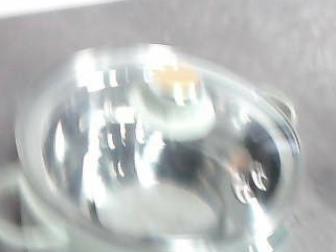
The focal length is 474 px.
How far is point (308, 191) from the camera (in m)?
0.60
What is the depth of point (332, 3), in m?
1.01
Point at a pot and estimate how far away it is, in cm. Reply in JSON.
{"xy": [142, 244], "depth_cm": 32.7}
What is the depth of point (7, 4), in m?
0.74
